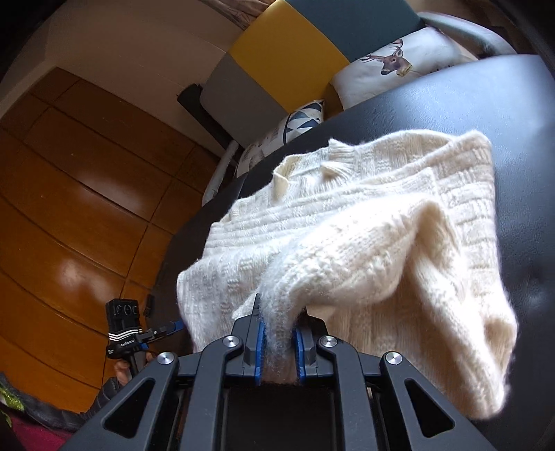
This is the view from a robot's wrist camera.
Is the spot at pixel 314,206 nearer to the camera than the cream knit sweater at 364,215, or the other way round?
Should be the cream knit sweater at 364,215.
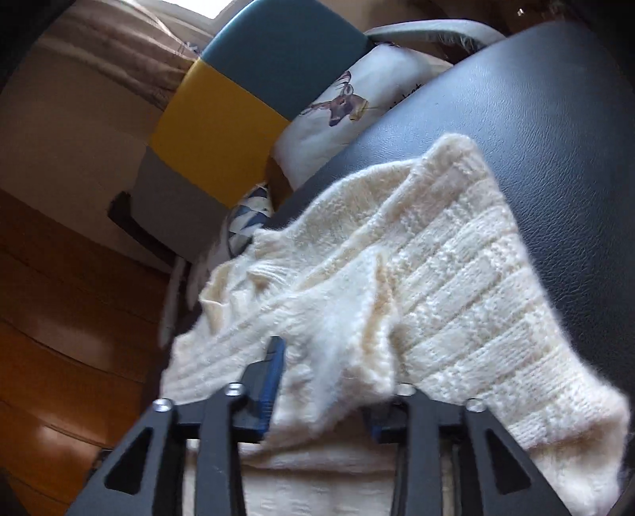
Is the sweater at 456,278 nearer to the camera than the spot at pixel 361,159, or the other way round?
Should be the sweater at 456,278.
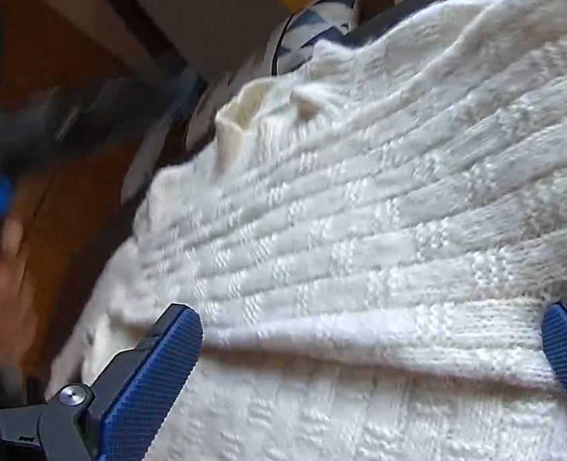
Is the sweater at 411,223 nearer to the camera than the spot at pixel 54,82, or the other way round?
Should be the sweater at 411,223.
